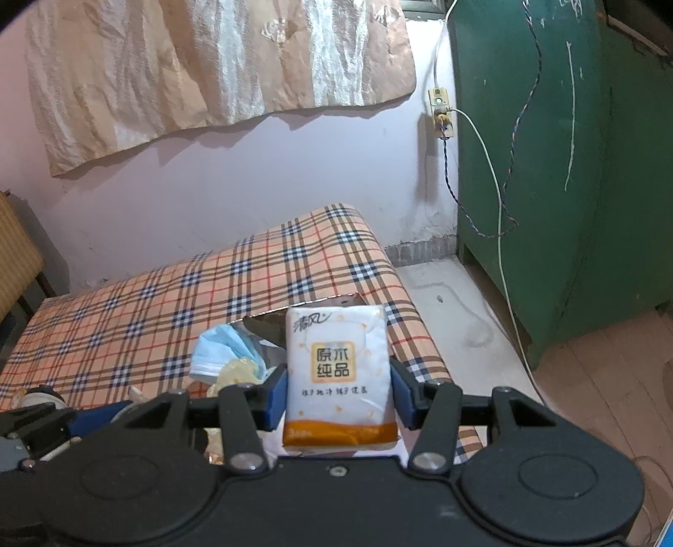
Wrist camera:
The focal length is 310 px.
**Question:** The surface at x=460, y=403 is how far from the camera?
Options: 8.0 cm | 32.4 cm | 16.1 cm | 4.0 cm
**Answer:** 8.0 cm

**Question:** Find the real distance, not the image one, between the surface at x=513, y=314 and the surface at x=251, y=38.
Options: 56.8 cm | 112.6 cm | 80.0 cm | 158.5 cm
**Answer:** 112.6 cm

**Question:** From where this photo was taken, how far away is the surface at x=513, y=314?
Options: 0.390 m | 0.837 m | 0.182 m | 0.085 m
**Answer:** 0.837 m

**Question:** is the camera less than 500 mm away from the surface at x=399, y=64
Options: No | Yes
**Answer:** No

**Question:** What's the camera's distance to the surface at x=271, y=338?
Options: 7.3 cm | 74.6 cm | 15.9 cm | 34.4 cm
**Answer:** 34.4 cm

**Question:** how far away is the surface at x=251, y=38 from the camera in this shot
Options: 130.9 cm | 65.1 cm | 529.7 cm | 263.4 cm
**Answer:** 65.1 cm

